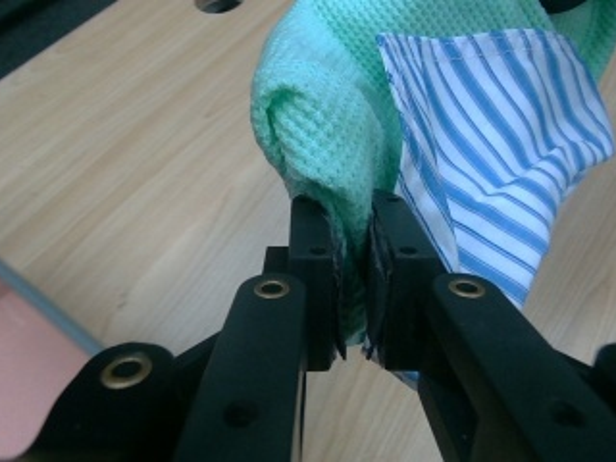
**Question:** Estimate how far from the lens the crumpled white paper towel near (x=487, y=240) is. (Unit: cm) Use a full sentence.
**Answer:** This image doesn't seem to have a crumpled white paper towel in it.

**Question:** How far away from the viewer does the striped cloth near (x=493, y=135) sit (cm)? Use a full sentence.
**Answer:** The photo places the striped cloth near (x=493, y=135) at a depth of 12.4cm.

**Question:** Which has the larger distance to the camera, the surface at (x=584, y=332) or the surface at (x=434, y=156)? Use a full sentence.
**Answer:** Of the surface at (x=584, y=332) and the surface at (x=434, y=156), the camera is farther from the surface at (x=584, y=332).

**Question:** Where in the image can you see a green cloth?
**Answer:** (x=332, y=145)

